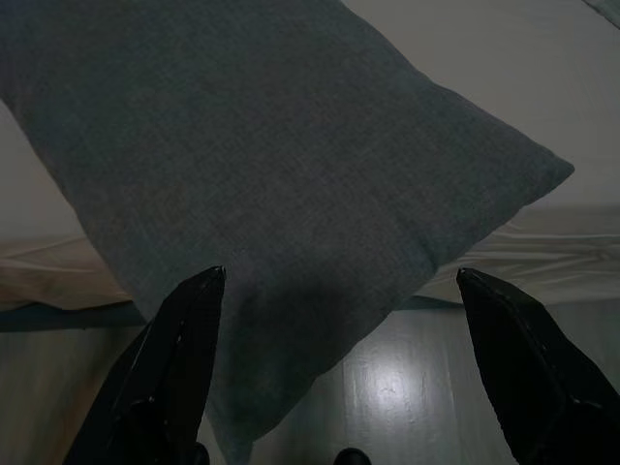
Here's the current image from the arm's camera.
<question>Depth of pixel (233, 325) from the viewer?</question>
<answer>Its depth is about 20.3cm.</answer>
<question>How far does pixel (250, 379) sit from pixel (473, 114)?</question>
<answer>Around 20.8cm, point to point.</answer>
<question>Seen from the camera, which is farther off, pixel (262, 271) or pixel (459, 420)?</question>
<answer>Pixel (459, 420) is deeper.</answer>
<question>Need to know the nearer one: pixel (250, 379) or pixel (95, 209).</question>
<answer>Pixel (250, 379) is nearer.</answer>
